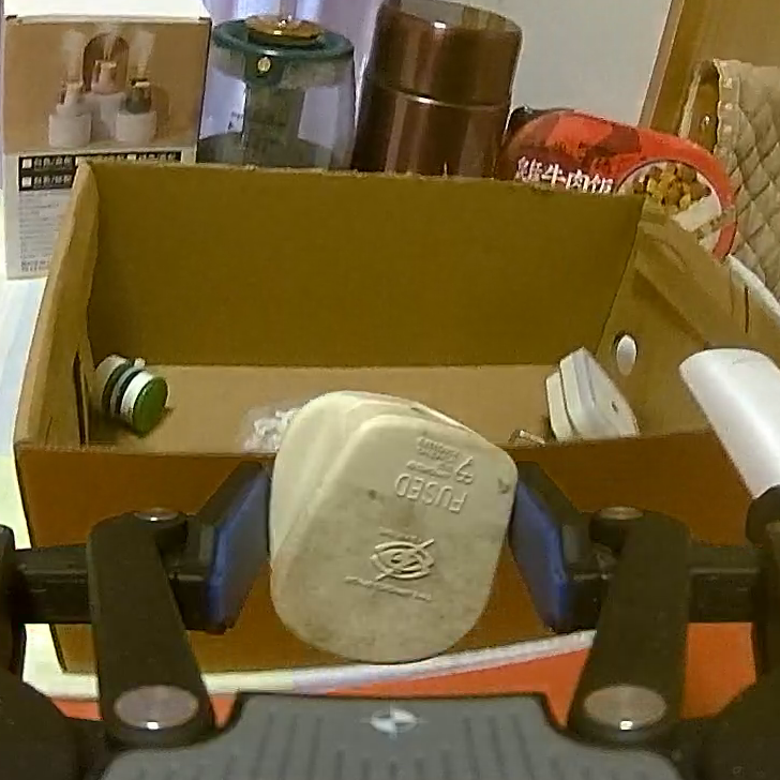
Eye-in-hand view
If this scene were split into depth-ordered layers for compositing, would the layer for the cream fused plug adapter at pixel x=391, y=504 sit above the layer for the brown metal canister?
Answer:
yes
To blur out the part of the cardboard box at pixel x=266, y=286 for privacy, which half of the image can stay sharp, left or right?
Answer:
right
